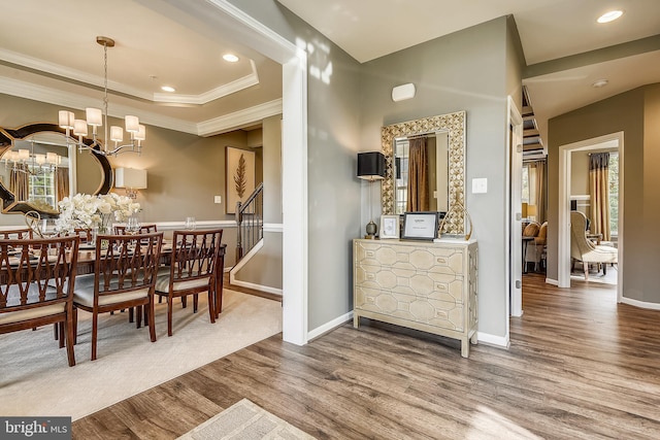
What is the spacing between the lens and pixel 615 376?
6.95ft

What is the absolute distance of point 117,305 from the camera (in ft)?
8.16

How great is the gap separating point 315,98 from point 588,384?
115 inches

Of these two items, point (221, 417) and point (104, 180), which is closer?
point (221, 417)

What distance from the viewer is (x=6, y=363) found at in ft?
7.50

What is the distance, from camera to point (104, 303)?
95.3 inches

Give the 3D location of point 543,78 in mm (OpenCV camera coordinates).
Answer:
(2436, -1608, 3539)

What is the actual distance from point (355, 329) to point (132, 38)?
3.48 meters

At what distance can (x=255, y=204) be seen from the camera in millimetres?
5594

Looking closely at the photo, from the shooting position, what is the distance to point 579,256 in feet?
17.3

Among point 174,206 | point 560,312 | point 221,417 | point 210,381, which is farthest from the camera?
point 174,206

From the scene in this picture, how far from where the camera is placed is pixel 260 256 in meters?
4.63

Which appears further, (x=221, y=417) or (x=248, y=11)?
(x=248, y=11)

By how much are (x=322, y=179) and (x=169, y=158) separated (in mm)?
3611

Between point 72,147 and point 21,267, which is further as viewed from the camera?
point 72,147

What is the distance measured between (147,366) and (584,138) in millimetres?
5914

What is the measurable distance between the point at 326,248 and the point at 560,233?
3.95m

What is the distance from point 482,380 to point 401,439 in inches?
33.5

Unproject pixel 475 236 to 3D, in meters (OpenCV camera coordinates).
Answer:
(1.29, 0.15, 2.74)

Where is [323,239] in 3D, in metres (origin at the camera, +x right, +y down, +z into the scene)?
(-0.06, 0.18, 2.90)

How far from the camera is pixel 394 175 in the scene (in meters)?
3.19

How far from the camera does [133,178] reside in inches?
180

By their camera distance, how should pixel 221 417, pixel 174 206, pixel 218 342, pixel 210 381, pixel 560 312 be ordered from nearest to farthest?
pixel 221 417 → pixel 210 381 → pixel 218 342 → pixel 560 312 → pixel 174 206
